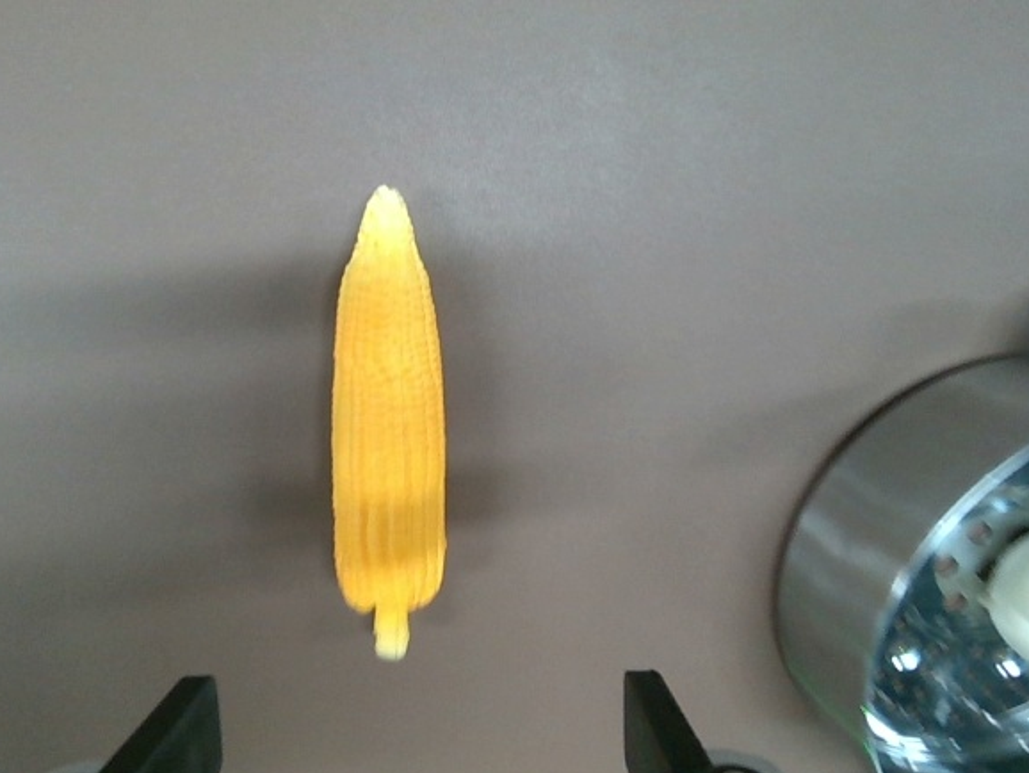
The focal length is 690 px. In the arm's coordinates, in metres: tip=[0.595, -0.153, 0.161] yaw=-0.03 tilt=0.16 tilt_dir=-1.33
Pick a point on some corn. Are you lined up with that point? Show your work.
Corn: pixel (387, 417)
Where the gripper would land: (426, 491)
Error right in the picture ≈ -0.015 m
Error up in the picture ≈ 0.034 m
Picture right, in the arm's axes = (cos(yaw), sin(yaw)) = (cos(-0.03), sin(-0.03)) = (1.000, -0.030)
Picture up, in the arm's axes = (-sin(yaw), cos(yaw)) = (0.030, 1.000)
Move = error right · picture right + error up · picture up = -0.015 · (1.000, -0.030) + 0.034 · (0.030, 1.000) = (-0.014, 0.034) m
New position = tip + move = (0.595, -0.153) + (-0.014, 0.034) = (0.581, -0.119) m
Distance to move = √((-0.014)² + 0.034²) = 0.037 m
Lined up (within 0.02 m)? 0.037 ≥ 0.02, so no
